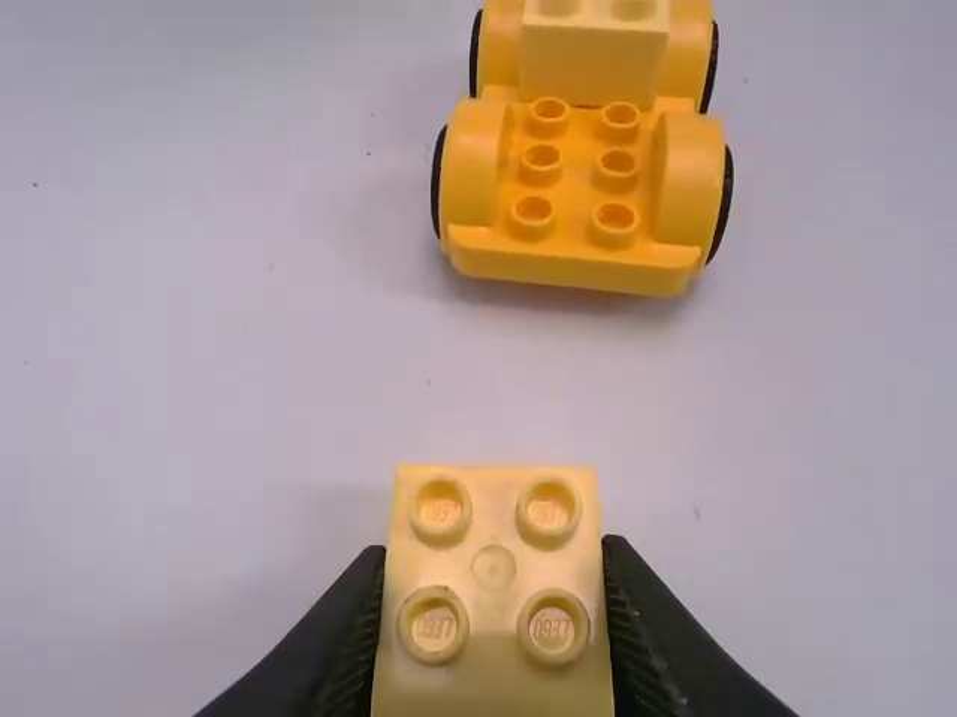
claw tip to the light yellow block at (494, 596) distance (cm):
1.4
